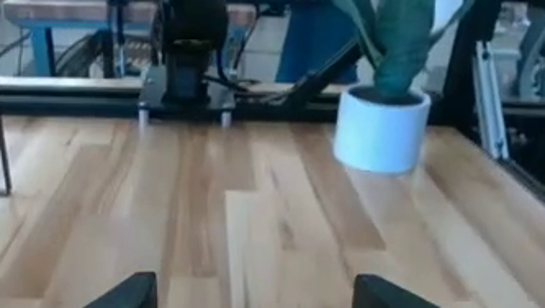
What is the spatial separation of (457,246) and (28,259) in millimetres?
358

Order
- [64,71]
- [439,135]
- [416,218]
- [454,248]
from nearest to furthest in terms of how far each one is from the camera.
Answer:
[454,248] → [416,218] → [439,135] → [64,71]

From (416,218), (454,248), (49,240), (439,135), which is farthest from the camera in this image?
(439,135)

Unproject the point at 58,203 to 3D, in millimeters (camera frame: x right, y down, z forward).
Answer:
(-202, 46, 478)

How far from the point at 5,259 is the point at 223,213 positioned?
7.55 inches

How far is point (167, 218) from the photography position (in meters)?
0.472

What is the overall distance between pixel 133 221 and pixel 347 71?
0.425 metres

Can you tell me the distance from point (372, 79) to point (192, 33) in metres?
0.233

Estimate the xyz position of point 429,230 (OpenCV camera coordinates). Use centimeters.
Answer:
(14.1, 7.0, 49.3)

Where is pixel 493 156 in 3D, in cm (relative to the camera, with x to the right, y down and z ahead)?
(26.2, 0.5, 66.8)

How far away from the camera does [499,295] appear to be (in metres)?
0.408

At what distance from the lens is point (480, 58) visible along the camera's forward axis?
0.712 metres

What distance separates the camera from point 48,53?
1.734m

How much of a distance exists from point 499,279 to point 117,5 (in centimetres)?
148.4

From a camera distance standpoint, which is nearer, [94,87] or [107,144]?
[107,144]

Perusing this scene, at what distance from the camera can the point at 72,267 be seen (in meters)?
0.390

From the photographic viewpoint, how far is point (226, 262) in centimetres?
41.6

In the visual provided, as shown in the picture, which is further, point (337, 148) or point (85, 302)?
point (337, 148)

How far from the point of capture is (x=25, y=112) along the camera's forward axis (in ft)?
2.265

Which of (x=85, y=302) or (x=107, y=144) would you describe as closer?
(x=85, y=302)

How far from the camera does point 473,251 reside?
0.463 meters

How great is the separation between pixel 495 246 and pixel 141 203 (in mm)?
318

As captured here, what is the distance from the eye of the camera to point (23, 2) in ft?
5.407
